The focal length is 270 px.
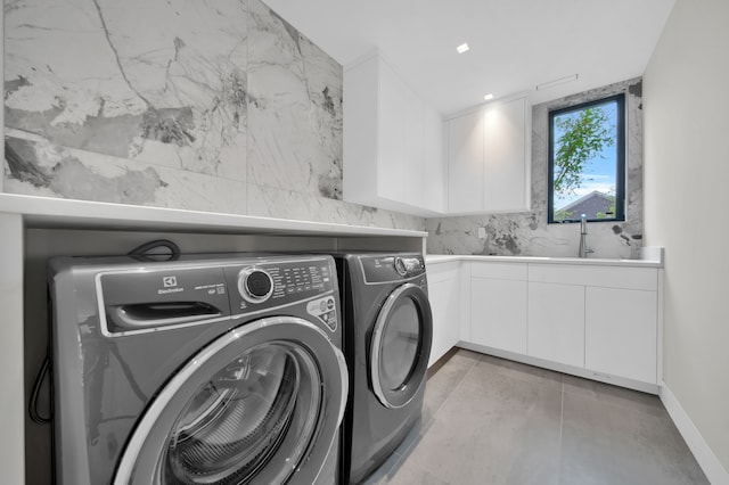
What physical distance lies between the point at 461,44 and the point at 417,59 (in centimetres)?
32

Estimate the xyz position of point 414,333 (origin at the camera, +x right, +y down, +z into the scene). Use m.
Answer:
(0.25, 0.46, 1.37)

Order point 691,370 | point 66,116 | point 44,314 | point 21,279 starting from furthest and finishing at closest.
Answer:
1. point 691,370
2. point 66,116
3. point 44,314
4. point 21,279

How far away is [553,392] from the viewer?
1.77 metres

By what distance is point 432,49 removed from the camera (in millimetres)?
1965

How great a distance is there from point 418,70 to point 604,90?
5.65 ft

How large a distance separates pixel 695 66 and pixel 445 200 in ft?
6.03

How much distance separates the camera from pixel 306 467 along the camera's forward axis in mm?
773

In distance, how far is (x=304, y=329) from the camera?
0.71 m

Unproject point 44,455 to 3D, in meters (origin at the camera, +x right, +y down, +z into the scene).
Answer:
(-0.90, 0.60, 0.76)

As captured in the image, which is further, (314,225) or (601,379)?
(601,379)

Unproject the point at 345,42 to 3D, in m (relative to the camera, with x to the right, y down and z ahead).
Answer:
(-0.13, -1.41, 1.92)

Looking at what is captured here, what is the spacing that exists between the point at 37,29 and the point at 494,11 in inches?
84.7

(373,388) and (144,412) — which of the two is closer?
(144,412)

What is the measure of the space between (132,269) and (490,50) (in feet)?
8.03

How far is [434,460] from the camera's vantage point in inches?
47.9

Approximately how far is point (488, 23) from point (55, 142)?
7.51 feet

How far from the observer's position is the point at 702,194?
1.21m

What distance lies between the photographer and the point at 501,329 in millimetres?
2219

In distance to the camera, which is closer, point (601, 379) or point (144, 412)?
point (144, 412)

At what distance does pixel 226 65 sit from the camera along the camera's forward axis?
1.47m

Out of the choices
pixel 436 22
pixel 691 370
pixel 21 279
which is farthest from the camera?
pixel 436 22

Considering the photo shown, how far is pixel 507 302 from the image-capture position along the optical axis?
7.23 feet
